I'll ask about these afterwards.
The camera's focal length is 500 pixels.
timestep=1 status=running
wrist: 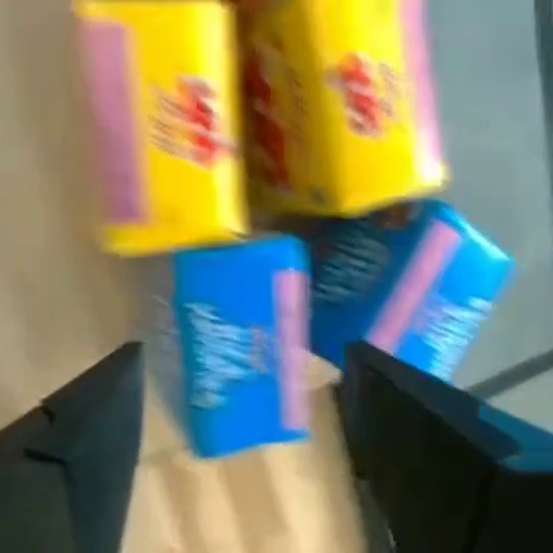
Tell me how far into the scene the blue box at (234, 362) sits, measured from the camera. around 15.9 cm
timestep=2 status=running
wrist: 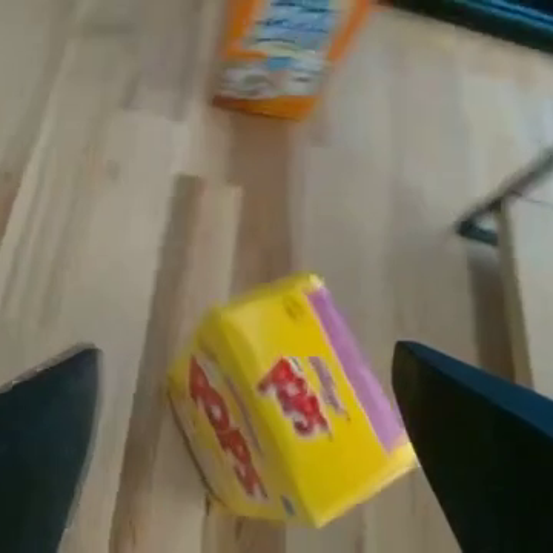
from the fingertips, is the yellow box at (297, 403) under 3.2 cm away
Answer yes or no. no
